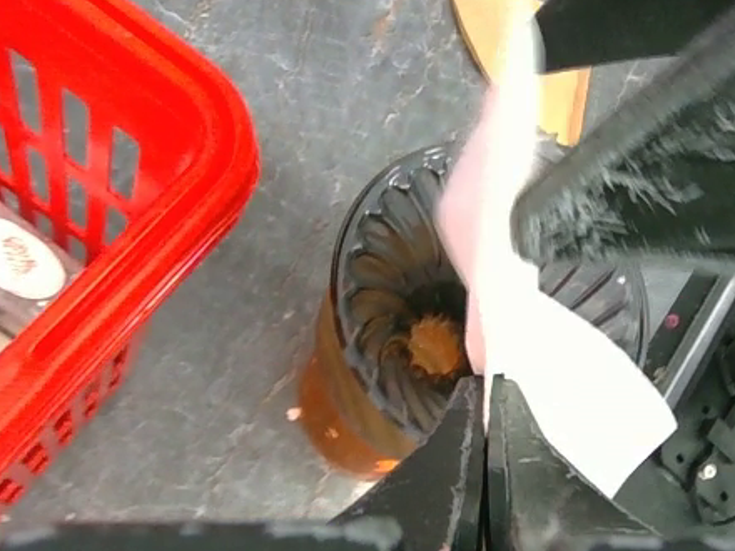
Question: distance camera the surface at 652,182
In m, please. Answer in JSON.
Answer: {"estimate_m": 0.123}

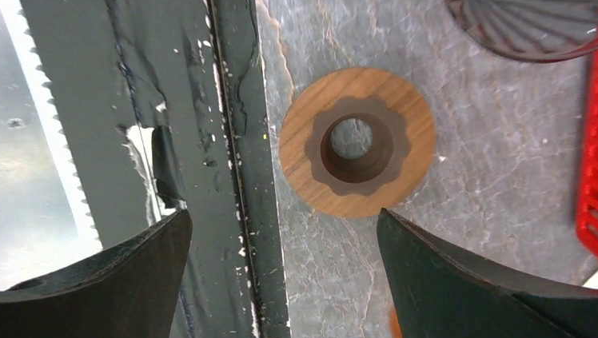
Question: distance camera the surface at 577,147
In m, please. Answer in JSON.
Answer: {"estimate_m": 0.254}

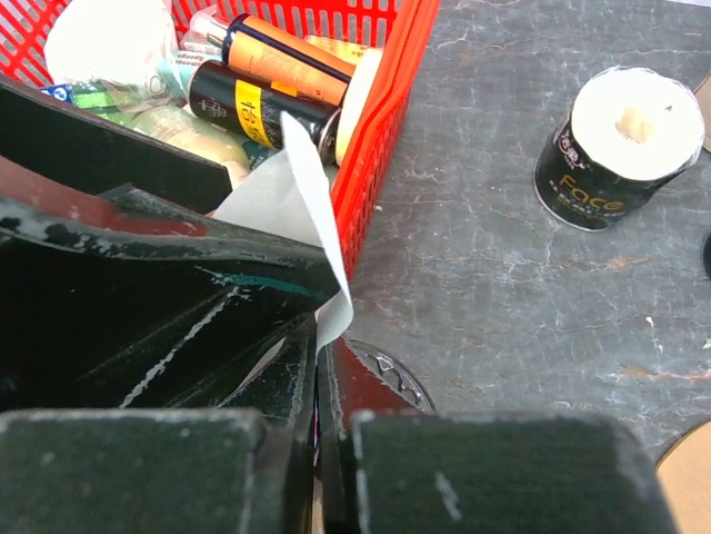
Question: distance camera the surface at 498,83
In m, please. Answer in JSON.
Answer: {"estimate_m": 0.543}

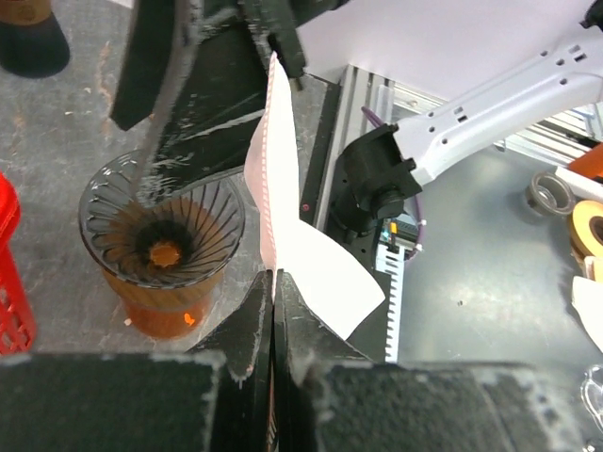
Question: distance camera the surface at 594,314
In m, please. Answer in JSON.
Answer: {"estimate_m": 0.604}

